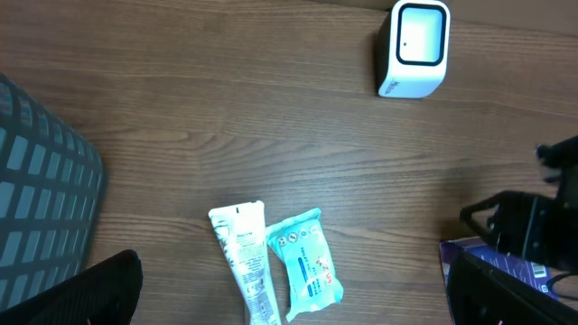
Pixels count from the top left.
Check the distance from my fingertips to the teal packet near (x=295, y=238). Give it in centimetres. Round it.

30

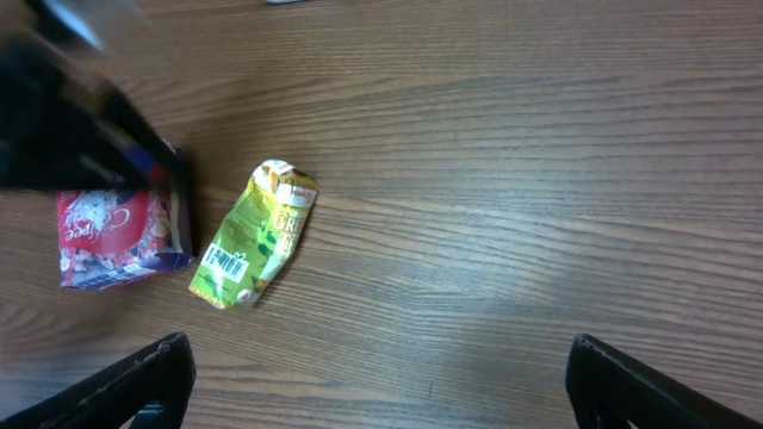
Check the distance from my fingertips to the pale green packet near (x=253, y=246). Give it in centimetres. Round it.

26

